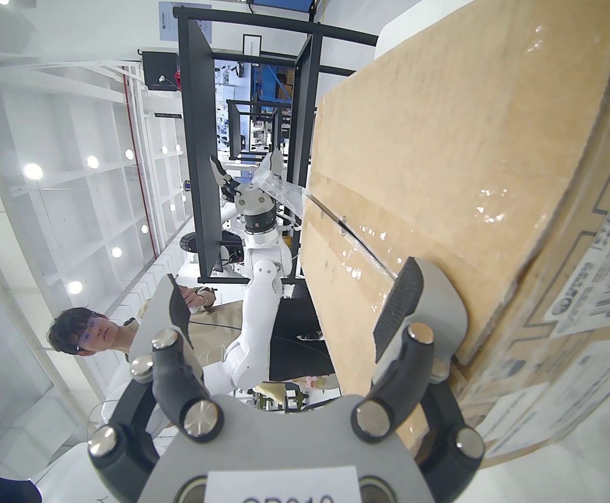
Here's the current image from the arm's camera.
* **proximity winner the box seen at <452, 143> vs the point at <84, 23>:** box seen at <452, 143>
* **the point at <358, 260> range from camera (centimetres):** 17
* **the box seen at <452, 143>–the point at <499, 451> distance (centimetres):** 18
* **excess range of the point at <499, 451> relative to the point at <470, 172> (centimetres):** 5
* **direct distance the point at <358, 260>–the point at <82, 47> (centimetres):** 390
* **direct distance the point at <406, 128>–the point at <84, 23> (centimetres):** 391
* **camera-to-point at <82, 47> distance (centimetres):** 222
